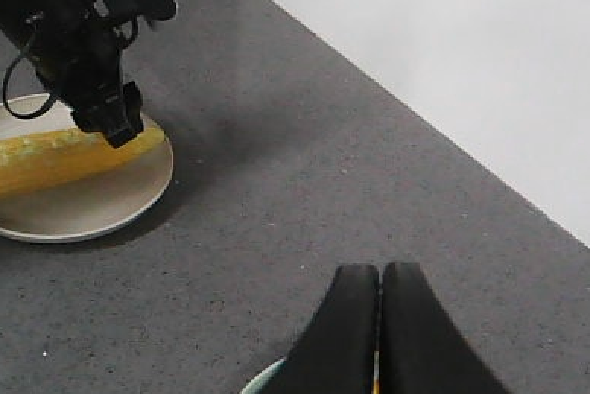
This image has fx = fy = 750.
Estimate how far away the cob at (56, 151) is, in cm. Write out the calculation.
Physical size ≈ 4.7 cm
Edge pixels: (53, 131), (62, 182)
Size in the image = √((62 − 53)² + (182 − 131)²) = 52 px
Depth = focal length × physical size ÷ size in the image = 750 × 4.7 ÷ 52 = 67.8 cm
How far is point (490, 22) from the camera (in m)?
0.81
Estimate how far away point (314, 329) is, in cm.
9.3
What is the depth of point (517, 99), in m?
0.82
